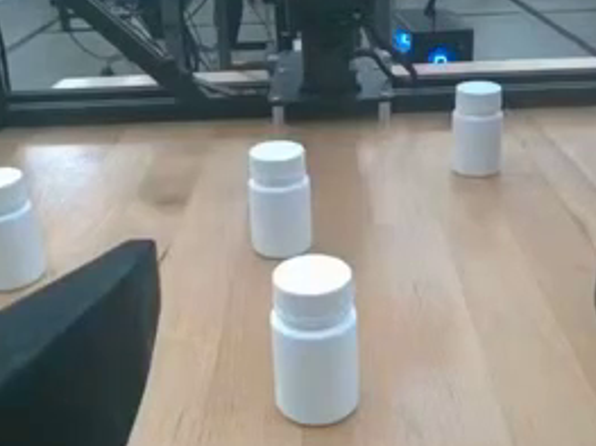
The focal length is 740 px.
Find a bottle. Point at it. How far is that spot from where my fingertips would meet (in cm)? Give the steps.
Where the fingertips would meet: at (387, 285), depth ~ 10.9 cm
Bottle: at (311, 318), depth ~ 32.3 cm
Forward = object depth - fingertip depth = 32.3 - 10.9 = 21.4 cm
Right of the fingertips ~ -1.3 cm
Down from the fingertips ~ 5.1 cm
Straight-line distance = sqrt(forward**2 + right**2 + down**2) = sqrt(21.4**2 + (-1.3)**2 + 5.1**2) = 22.0 cm
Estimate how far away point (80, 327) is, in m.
0.08
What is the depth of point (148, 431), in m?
0.34
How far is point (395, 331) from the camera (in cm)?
40.8
